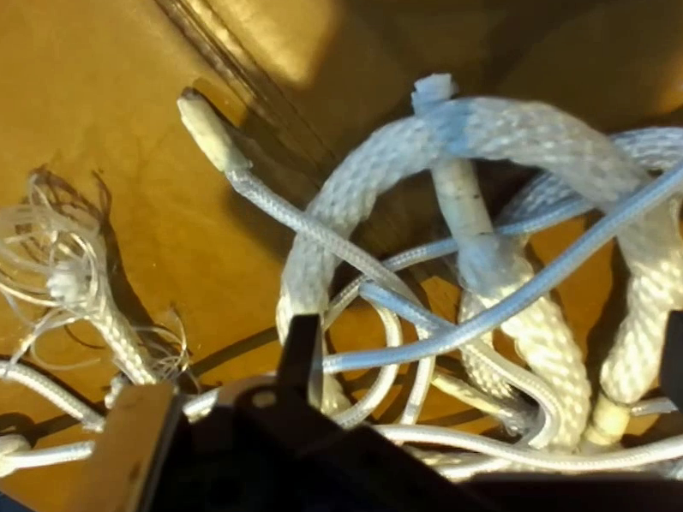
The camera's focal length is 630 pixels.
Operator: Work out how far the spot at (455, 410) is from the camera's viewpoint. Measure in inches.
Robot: ~9.8 inches.
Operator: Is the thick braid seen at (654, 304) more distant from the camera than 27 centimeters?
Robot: No.
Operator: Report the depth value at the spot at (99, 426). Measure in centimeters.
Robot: ~26.8 centimeters.
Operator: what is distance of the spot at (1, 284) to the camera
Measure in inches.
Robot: ~9.5 inches.
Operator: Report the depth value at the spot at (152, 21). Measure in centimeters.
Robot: ~19.5 centimeters.
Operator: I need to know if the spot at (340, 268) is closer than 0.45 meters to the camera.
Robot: Yes.
